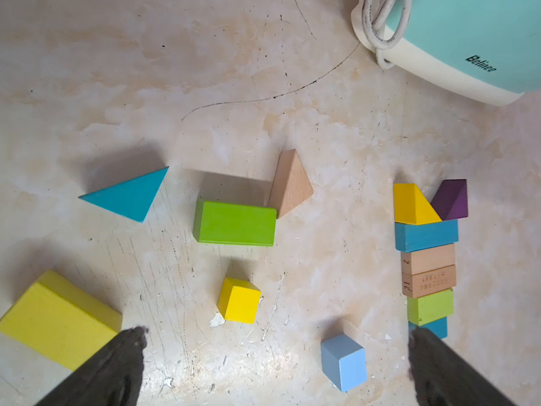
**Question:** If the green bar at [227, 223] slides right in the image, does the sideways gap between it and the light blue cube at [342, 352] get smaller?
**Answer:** yes

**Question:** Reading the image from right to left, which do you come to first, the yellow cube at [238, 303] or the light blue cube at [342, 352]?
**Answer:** the light blue cube

